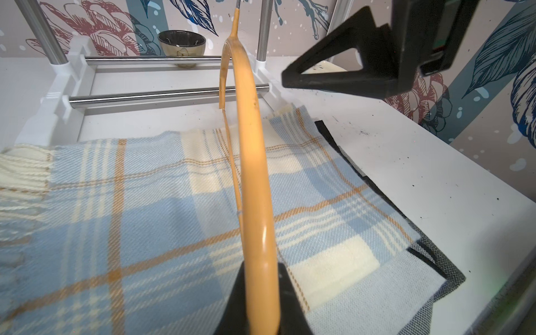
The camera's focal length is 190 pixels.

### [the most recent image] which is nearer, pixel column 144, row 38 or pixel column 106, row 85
Pixel column 106, row 85 is the nearer one.

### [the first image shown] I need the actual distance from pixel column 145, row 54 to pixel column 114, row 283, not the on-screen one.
Somewhere around 58.7 cm.

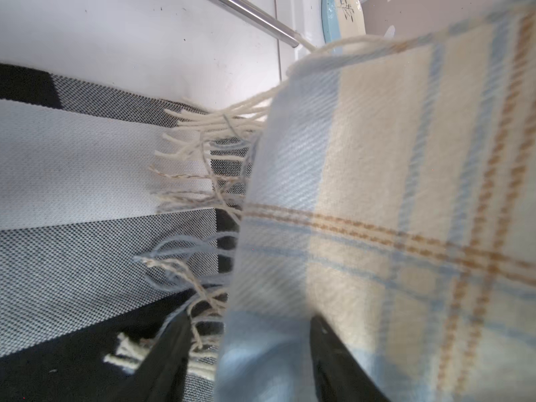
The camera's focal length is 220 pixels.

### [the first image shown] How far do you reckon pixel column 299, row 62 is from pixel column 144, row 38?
I get 57.3 cm.

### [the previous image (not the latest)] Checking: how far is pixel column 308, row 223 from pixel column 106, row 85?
Roughly 46.7 cm in a straight line.

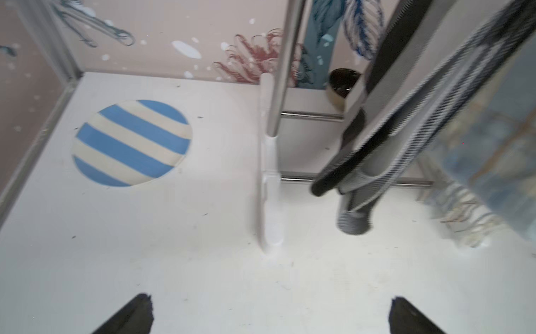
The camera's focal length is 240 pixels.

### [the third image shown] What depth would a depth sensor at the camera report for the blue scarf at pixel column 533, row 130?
26.2 cm or so.

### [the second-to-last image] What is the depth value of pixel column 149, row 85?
19.5 cm, roughly.

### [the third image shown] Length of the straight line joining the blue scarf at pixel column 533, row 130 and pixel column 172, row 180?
My estimate is 50.4 cm.

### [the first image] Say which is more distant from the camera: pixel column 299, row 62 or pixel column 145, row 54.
Pixel column 145, row 54, I'd say.

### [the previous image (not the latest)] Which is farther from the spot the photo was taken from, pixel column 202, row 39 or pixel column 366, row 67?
Pixel column 202, row 39 is farther.

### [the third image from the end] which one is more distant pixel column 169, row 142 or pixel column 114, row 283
Pixel column 169, row 142 is further away.

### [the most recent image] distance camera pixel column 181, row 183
Pixel column 181, row 183 sits about 43.3 cm away.

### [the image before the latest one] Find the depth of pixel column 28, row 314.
Close to 13.4 cm.

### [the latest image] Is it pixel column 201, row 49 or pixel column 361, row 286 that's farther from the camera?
It would be pixel column 201, row 49.

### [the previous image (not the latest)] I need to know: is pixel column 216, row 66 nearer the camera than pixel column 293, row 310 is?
No.

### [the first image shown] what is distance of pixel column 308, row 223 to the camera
It's 20.9 cm away.

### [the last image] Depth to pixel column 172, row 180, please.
43.3 cm, roughly.

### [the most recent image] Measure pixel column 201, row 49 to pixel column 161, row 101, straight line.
Just about 15.7 cm.

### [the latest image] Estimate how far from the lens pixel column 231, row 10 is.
Somewhere near 52.7 cm.

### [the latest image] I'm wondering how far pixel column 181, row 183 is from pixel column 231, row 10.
About 36.8 cm.

